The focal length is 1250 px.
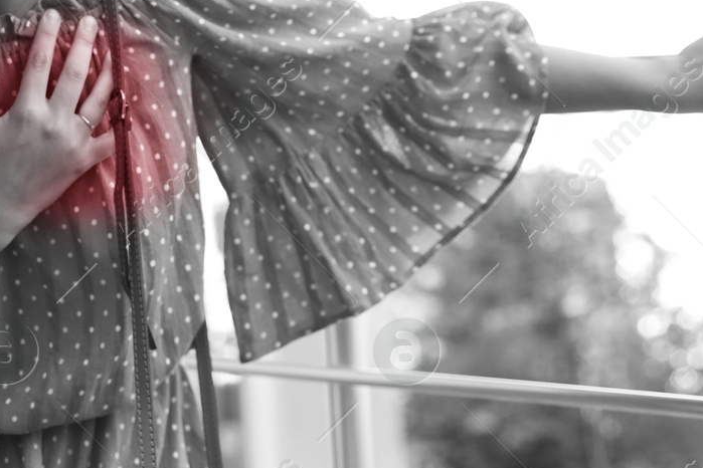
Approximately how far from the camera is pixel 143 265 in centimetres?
81

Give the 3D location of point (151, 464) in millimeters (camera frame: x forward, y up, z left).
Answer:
(795, -147, 128)

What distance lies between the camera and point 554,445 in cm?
2604

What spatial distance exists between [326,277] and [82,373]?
0.21m

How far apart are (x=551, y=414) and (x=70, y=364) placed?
88.1 ft

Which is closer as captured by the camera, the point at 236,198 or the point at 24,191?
the point at 24,191

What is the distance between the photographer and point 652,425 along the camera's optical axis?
83.2 ft

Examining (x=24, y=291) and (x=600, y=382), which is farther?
(x=600, y=382)

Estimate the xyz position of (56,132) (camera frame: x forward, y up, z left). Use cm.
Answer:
(77, 6, 19)

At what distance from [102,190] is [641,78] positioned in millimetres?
385

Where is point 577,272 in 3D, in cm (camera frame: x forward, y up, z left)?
(2363, -69, -411)

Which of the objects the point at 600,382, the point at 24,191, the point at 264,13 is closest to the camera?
the point at 24,191

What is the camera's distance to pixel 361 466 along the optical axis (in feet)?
4.04

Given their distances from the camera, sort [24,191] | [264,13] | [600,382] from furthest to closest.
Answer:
[600,382], [264,13], [24,191]

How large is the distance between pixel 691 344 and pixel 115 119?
2485 centimetres

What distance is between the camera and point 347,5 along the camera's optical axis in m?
0.92

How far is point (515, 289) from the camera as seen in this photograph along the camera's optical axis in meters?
23.9

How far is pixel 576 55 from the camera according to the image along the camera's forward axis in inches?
36.5

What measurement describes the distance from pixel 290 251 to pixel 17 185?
26cm

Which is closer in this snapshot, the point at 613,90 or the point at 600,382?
the point at 613,90

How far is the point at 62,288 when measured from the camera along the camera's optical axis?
2.75 feet

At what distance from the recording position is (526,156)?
96 centimetres

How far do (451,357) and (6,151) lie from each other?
2267 centimetres
